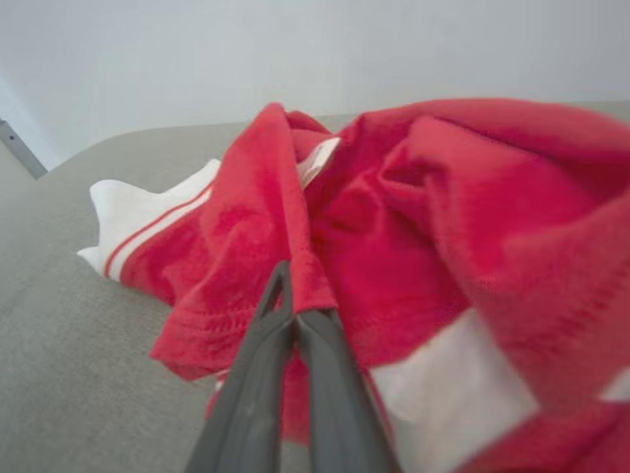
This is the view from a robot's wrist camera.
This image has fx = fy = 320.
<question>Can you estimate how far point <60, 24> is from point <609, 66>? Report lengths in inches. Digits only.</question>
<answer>35.5</answer>
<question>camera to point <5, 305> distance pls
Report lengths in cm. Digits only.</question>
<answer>19.3</answer>
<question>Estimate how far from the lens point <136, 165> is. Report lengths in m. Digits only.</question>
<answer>0.300</answer>
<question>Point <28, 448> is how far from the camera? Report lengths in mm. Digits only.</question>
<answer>130</answer>
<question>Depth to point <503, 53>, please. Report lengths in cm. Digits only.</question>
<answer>36.3</answer>
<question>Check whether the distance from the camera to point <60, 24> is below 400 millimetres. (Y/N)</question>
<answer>N</answer>
